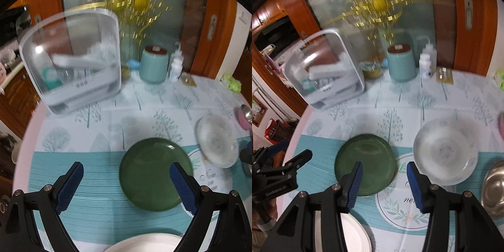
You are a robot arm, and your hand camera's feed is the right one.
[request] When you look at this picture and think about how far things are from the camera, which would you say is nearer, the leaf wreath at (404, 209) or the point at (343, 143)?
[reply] The leaf wreath at (404, 209), by the look of it.
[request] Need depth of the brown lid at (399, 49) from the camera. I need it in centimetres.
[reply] I'd say 36.2 centimetres.
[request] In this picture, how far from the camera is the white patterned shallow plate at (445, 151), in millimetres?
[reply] Maybe 270 millimetres.
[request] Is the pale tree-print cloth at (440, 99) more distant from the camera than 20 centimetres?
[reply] Yes.
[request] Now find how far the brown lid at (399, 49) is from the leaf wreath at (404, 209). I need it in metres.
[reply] 0.500 metres
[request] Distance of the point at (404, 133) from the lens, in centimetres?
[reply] It's roughly 33.3 centimetres from the lens.
